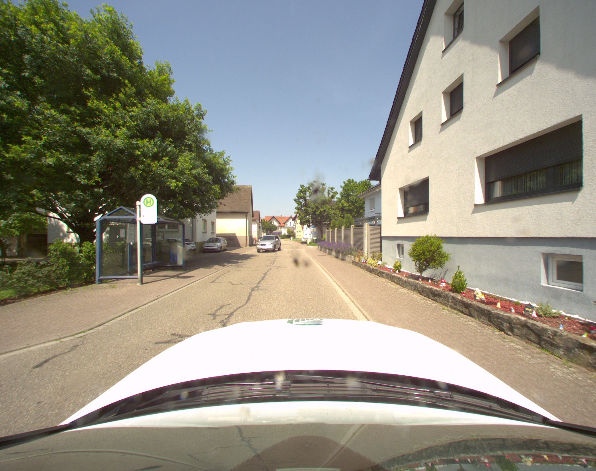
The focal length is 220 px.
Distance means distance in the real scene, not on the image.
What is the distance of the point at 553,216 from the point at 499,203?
1.09m

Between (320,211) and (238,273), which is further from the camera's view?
(320,211)

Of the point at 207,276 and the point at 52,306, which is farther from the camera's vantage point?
the point at 207,276

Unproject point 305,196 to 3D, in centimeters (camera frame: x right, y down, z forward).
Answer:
(51, -615, 3696)

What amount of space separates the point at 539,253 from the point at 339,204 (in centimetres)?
3329

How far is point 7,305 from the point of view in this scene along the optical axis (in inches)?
198

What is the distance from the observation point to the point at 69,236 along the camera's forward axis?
19447 mm

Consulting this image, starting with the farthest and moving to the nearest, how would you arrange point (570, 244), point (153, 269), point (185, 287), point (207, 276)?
point (153, 269) > point (207, 276) > point (185, 287) > point (570, 244)

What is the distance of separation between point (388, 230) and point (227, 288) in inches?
292

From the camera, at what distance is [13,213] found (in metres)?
6.88

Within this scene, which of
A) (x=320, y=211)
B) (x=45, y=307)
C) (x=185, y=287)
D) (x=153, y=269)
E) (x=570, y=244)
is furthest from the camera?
(x=320, y=211)

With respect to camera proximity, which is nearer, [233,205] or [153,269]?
[153,269]

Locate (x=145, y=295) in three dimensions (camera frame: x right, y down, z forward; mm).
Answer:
(-4329, 1665, 6163)

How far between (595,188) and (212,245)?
2232 centimetres

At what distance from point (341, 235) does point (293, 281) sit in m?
9.47

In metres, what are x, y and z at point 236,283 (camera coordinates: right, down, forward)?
(-2.26, 1.67, 7.62)

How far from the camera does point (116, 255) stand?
885cm

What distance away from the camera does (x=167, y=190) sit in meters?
10.5

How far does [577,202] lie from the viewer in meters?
3.71

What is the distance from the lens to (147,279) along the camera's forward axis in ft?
27.2

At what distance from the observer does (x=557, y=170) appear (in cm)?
425

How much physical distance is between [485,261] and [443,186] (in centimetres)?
251

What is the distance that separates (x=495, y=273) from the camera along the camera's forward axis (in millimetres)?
5158
